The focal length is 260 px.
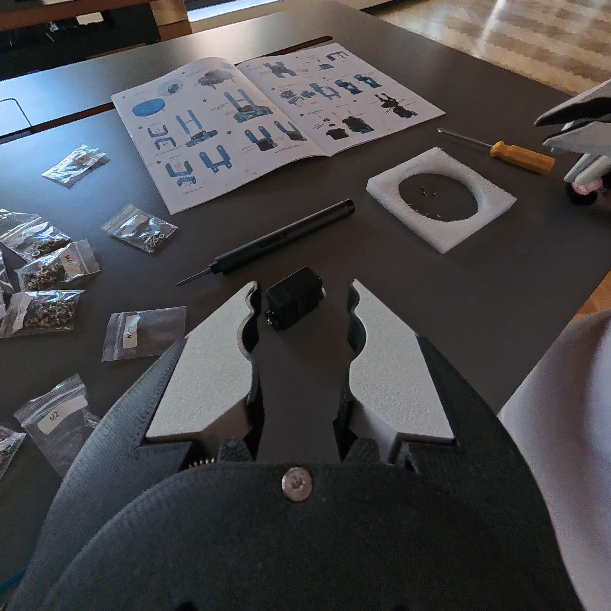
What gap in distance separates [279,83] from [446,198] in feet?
1.066

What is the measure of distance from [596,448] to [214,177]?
433 millimetres

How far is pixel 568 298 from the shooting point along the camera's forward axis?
0.778ft

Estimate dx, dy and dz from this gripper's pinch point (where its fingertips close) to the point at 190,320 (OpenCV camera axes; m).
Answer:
(-0.097, 0.027, 0.066)

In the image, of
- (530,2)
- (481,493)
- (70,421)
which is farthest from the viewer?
(530,2)

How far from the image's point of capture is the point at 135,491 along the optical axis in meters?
0.053

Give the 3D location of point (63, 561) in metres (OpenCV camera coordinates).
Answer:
(-0.042, 0.044, 0.044)

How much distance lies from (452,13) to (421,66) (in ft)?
17.267

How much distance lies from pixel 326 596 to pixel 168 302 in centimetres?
23.0

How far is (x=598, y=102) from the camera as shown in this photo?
0.201 m

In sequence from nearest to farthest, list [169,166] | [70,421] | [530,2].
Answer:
[70,421] → [169,166] → [530,2]

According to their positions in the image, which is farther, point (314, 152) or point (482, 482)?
point (314, 152)

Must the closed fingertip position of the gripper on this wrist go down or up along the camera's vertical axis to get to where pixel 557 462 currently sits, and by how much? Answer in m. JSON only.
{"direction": "down", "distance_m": 0.143}

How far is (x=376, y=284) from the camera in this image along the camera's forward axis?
0.786ft

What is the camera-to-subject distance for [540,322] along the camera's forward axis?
0.739ft

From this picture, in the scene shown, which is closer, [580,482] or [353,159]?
[580,482]

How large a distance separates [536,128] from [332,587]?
55.1cm

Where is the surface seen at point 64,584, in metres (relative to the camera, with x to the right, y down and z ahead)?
(-0.037, 0.043, 0.040)

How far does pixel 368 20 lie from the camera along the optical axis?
55.1cm

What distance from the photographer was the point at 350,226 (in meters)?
0.273

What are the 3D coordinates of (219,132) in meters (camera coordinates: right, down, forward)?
(-0.112, -0.225, 0.333)

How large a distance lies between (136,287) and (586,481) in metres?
0.393

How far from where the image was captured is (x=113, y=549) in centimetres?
4.3

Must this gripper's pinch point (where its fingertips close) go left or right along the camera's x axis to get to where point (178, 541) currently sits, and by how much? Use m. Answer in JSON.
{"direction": "left", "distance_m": 0.021}

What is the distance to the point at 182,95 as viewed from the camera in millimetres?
372

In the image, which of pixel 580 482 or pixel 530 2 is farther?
pixel 530 2

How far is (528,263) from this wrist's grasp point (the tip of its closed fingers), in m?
0.247
